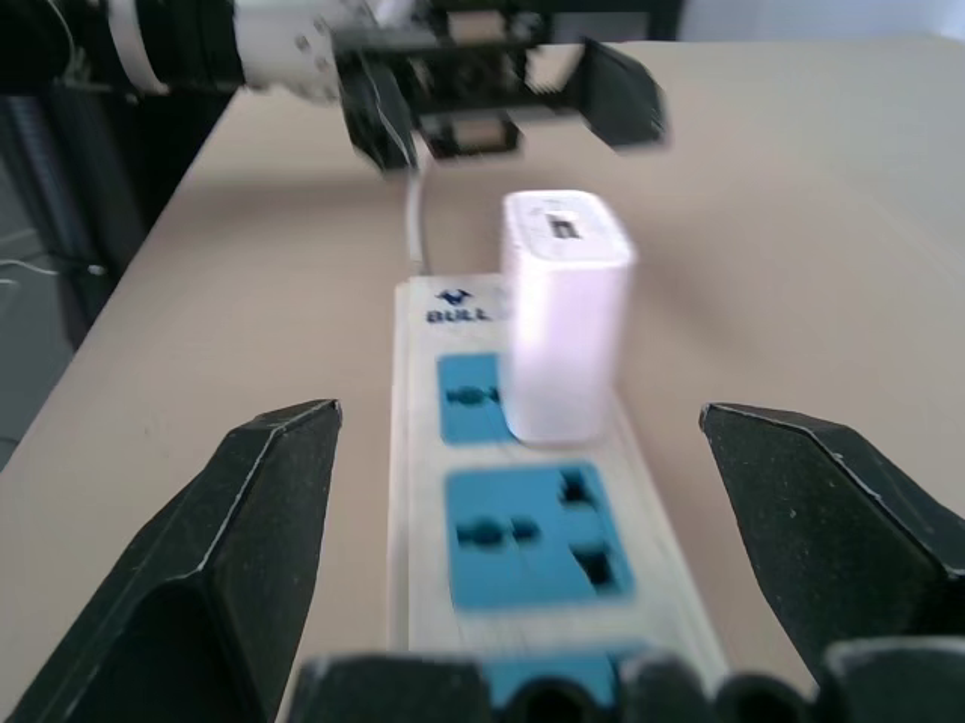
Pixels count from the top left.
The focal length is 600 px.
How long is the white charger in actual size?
Around 2.6 in
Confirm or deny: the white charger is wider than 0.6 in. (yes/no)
Yes
